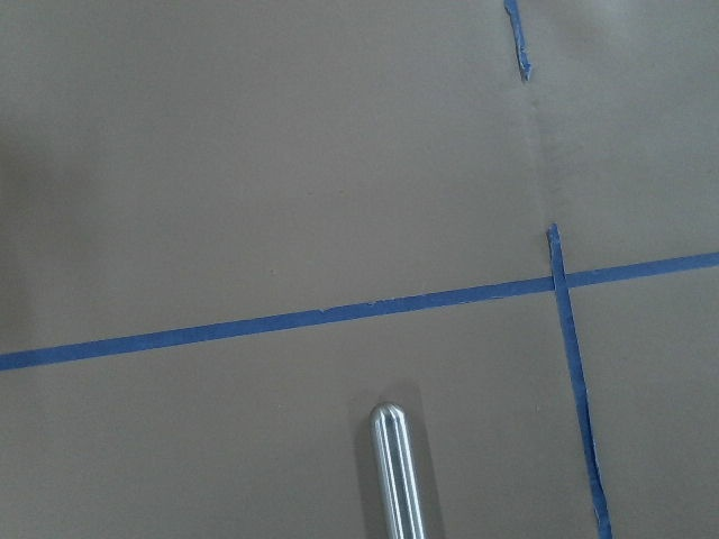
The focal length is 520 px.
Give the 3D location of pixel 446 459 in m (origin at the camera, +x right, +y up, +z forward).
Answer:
(0.056, -0.122, 0.341)

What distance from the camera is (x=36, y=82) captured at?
0.34 meters

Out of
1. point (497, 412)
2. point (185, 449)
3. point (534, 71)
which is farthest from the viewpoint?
point (534, 71)

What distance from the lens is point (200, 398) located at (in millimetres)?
327

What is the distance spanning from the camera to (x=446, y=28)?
14.73 inches

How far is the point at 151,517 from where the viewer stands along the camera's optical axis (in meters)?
0.32

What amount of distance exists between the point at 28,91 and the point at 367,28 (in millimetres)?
227

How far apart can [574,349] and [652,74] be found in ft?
0.71

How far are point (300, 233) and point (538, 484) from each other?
230 millimetres

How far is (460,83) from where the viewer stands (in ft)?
1.22

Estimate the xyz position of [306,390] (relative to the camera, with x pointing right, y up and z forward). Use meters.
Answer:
(-0.035, -0.075, 0.335)

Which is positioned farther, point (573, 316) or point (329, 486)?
point (573, 316)

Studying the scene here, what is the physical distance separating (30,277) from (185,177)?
112mm

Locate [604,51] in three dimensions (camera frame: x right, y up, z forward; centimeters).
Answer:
(18.2, 16.5, 38.8)

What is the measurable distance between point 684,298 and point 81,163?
0.42 metres

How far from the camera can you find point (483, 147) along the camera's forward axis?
36.8 centimetres

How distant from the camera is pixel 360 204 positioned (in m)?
0.35

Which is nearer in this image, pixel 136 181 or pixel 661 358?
pixel 136 181

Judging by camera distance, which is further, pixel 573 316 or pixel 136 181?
pixel 573 316

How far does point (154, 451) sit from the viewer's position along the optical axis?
32.0 cm

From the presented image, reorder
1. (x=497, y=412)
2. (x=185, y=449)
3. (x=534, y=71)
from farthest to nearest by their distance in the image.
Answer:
(x=534, y=71)
(x=497, y=412)
(x=185, y=449)

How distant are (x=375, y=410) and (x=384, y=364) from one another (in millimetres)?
30

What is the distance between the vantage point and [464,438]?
1.128ft
